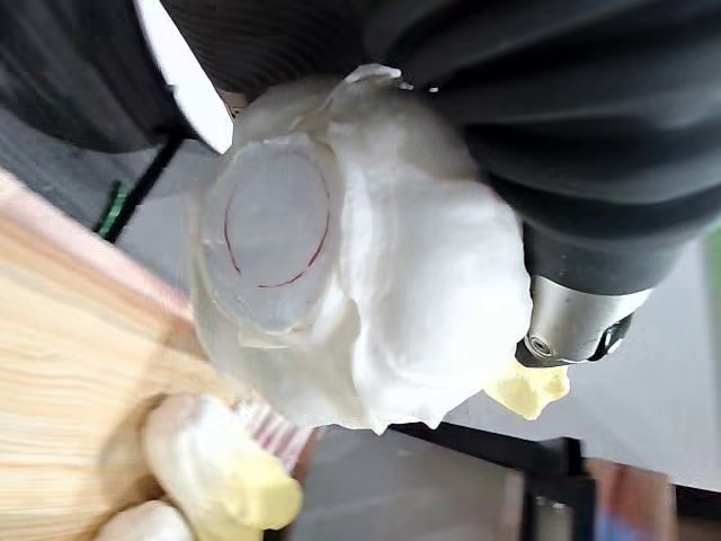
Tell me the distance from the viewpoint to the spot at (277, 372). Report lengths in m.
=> 0.074 m
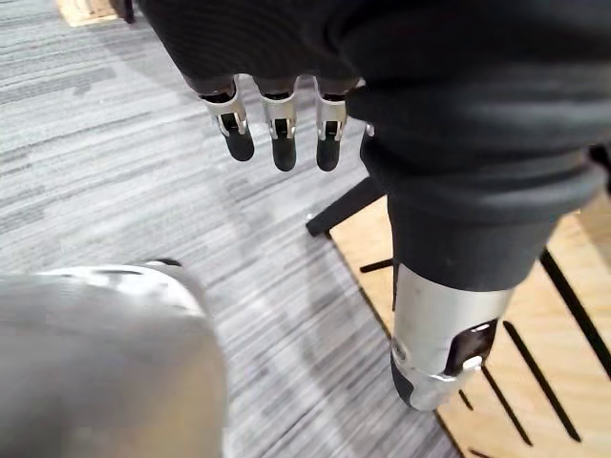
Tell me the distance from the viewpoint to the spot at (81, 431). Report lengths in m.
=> 0.114 m
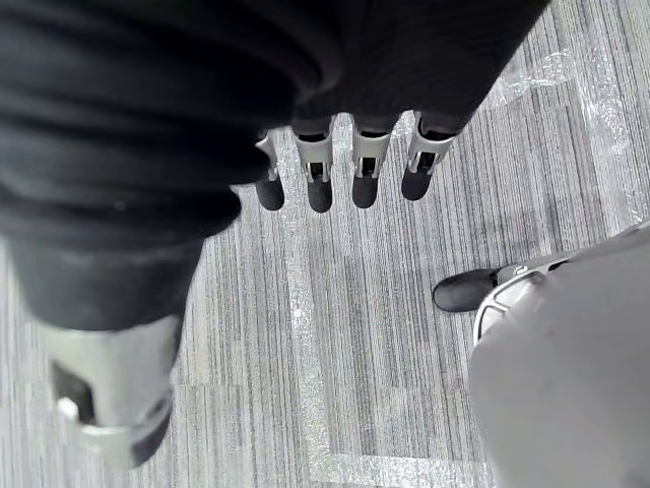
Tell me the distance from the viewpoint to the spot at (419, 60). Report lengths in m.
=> 0.075 m
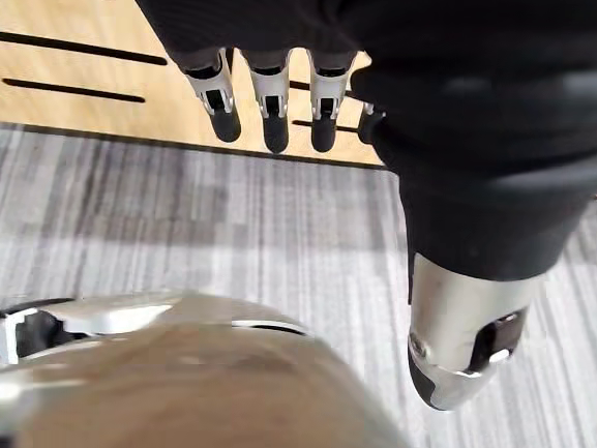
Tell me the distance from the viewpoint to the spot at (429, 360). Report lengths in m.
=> 0.075 m
